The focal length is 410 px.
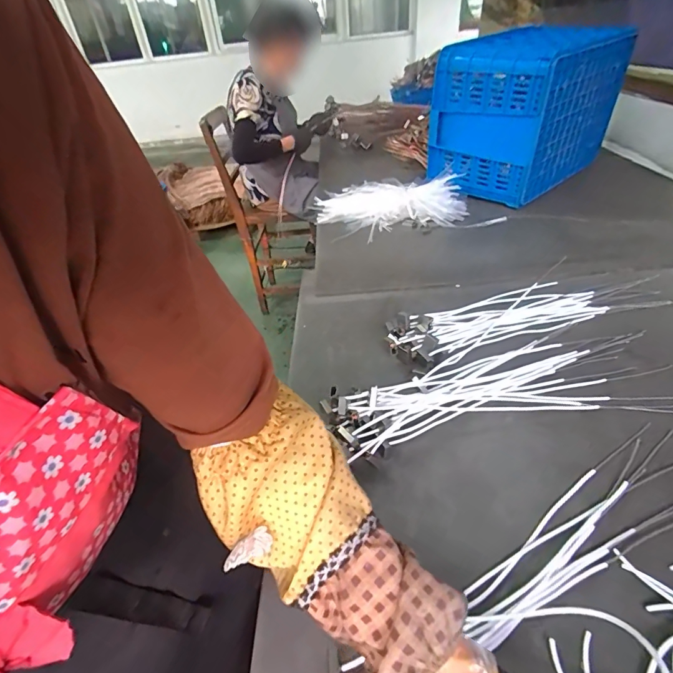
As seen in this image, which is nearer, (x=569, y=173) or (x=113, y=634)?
(x=113, y=634)

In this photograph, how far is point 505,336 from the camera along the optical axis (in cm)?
83.0

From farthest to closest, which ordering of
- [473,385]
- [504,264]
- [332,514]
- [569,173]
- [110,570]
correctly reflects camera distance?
1. [569,173]
2. [504,264]
3. [473,385]
4. [110,570]
5. [332,514]

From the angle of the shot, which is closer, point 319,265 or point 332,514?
point 332,514

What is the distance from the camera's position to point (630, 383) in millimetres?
715

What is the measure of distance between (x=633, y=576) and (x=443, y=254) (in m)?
0.84

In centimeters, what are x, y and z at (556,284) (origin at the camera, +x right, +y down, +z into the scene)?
(50.2, -11.9, 95.1)

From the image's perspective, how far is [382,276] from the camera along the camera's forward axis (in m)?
1.07

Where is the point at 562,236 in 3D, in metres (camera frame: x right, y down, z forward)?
(0.630, -0.278, 1.165)

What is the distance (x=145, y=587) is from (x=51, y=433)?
24.6 centimetres

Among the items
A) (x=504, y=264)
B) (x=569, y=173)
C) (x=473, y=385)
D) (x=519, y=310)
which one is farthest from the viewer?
(x=569, y=173)

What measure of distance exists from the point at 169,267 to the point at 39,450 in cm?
9.9

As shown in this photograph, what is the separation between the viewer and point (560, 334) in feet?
2.68

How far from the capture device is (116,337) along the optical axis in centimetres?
19.0

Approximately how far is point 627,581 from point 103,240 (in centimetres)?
63.1

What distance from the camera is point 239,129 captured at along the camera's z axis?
1.72 metres

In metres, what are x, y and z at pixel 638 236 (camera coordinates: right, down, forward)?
(0.841, -0.279, 1.171)

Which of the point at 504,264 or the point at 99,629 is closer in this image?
the point at 99,629

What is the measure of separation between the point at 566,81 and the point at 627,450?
40.96 inches

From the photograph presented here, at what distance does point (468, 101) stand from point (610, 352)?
0.91 meters

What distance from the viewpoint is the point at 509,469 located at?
59.6cm

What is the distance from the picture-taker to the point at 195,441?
0.28 m

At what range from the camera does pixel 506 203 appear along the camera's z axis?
52.83 inches
